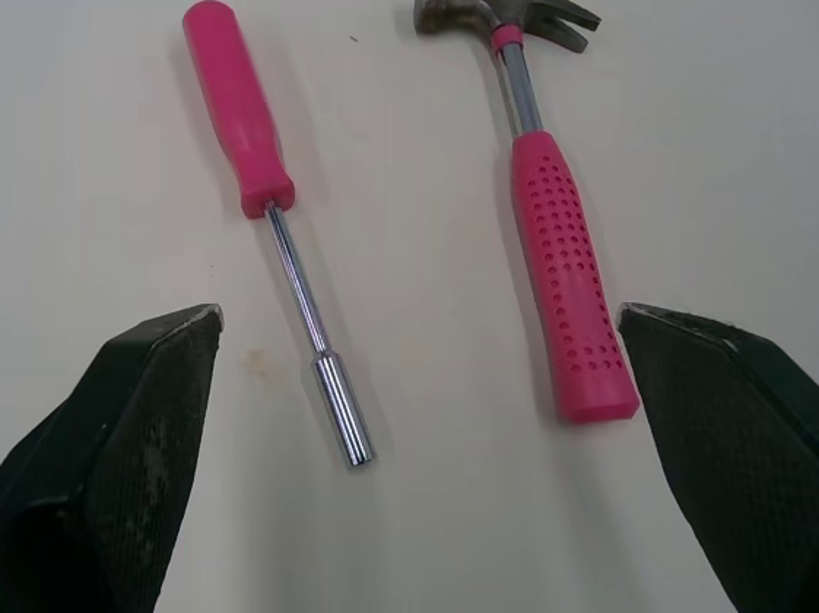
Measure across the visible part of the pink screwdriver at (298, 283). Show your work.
True span ≈ 16.6 cm
Edge pixels: (201, 1), (361, 465)
Apparent span = sqrt((361 - 201)^2 + (465 - 1)^2) = 491 px
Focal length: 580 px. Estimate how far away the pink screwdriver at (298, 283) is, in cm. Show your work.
Distance = focal length * true span / apparent span = 580 * 16.6 / 491 = 19.6 cm
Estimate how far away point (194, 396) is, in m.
0.087
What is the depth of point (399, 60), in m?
0.235
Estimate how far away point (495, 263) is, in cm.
20.3
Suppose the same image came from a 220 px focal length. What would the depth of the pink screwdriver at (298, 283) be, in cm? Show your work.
Distance = focal length * true span / apparent span = 220 * 16.6 / 491 = 7.4 cm
